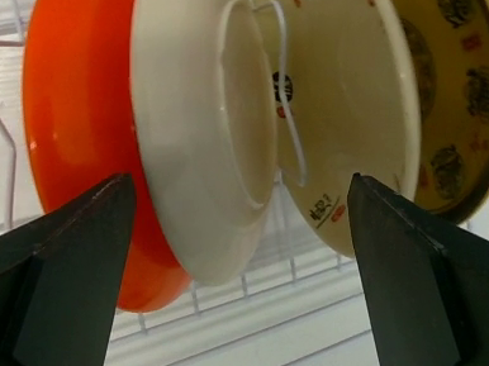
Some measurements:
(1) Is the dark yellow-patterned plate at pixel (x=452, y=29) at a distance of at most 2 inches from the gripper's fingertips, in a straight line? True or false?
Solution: false
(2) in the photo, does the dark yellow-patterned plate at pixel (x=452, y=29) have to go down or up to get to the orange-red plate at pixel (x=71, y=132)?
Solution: down
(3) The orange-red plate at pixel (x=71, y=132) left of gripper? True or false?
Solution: true
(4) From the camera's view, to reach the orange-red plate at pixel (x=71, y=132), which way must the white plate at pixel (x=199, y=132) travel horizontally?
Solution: left
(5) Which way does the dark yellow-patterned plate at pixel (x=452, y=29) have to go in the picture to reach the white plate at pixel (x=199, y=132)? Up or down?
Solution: down
